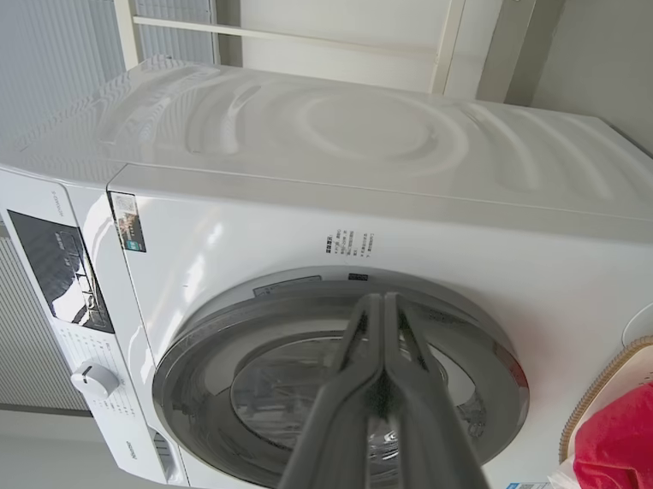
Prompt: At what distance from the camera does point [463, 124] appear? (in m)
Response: 0.670 m.

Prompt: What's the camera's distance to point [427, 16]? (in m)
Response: 1.243 m.

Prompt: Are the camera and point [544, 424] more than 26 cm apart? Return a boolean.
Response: True

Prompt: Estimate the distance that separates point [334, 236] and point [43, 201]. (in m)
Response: 0.295 m.

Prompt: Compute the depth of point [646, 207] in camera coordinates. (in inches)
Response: 18.2 in.

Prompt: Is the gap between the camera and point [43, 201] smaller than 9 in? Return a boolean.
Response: False

